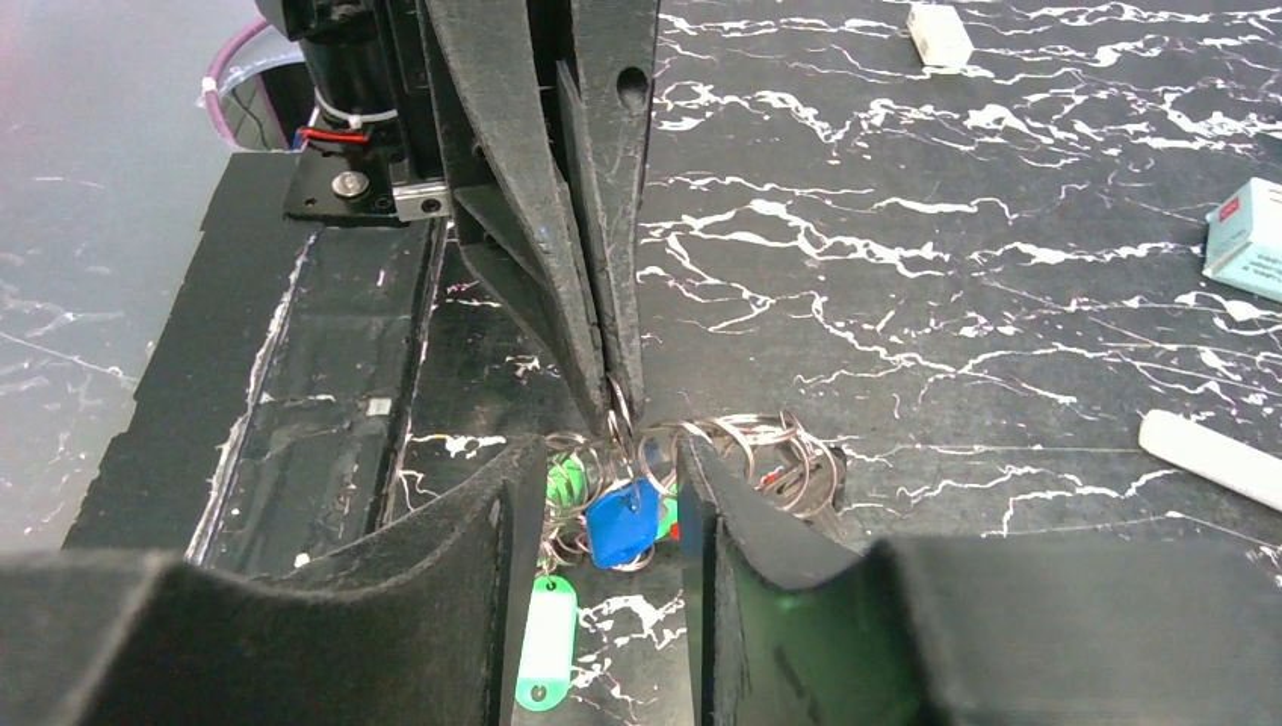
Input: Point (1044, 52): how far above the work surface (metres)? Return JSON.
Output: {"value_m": 0.000}
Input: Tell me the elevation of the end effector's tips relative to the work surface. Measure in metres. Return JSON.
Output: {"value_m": 0.137}
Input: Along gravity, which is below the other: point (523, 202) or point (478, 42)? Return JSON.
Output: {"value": "point (523, 202)"}
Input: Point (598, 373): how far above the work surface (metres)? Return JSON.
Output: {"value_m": 0.138}
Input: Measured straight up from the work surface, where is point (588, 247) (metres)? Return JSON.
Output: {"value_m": 0.155}
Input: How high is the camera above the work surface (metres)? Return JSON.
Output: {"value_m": 0.273}
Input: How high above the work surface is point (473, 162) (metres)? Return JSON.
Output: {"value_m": 0.150}
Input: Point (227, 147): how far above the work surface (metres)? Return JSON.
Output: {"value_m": 0.000}
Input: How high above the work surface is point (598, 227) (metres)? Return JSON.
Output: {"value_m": 0.161}
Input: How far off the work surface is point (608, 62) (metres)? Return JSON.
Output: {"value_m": 0.185}
